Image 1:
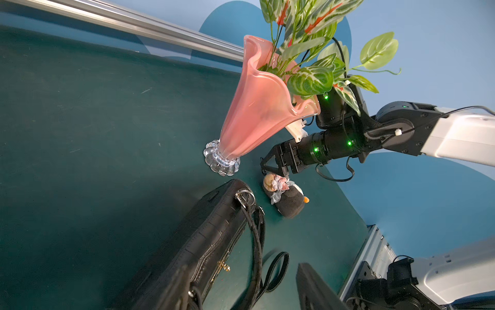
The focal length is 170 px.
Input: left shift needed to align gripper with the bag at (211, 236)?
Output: yes
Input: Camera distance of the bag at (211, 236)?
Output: around 18.2 centimeters
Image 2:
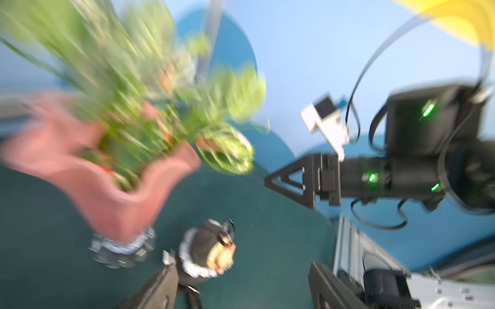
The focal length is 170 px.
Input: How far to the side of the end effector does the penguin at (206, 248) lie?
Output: 6.1 centimeters left
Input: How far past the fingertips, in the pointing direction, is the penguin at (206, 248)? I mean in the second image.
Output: around 12.1 centimeters
